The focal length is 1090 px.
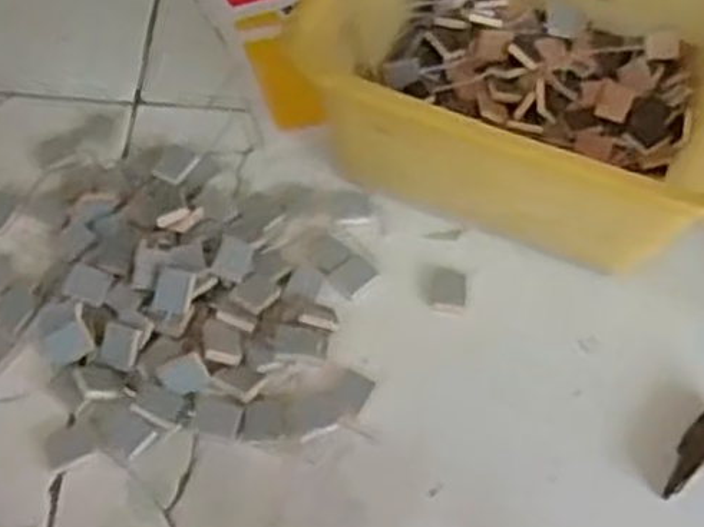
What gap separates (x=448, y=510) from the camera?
575 mm

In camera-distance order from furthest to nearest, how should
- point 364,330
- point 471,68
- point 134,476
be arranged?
1. point 471,68
2. point 364,330
3. point 134,476

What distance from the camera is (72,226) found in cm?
64.2

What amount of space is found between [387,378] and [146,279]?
5.70 inches

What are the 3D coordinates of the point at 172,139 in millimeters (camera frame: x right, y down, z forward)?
(-114, -79, 689)

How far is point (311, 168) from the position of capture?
694 millimetres

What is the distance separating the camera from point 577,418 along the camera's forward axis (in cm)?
60.7

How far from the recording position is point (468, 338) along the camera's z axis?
0.626m

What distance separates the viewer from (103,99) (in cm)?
70.7

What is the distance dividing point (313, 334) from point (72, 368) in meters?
0.132

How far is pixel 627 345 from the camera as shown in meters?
0.638

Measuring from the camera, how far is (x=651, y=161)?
0.697 m

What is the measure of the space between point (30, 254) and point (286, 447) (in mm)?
190

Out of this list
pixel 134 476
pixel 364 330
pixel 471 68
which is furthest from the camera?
pixel 471 68

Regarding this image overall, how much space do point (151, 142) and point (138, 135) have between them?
1.0cm

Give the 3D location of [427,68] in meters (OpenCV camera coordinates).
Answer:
(0.051, -0.132, 0.732)

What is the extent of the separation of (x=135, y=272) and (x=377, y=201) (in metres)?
0.159

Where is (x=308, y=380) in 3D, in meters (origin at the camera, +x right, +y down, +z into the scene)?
(-0.024, 0.063, 0.597)

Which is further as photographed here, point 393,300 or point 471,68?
point 471,68

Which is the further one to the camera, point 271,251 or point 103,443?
point 271,251

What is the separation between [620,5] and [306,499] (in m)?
0.419

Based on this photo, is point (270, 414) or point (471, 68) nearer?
point (270, 414)

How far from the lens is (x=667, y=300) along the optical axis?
66.0cm
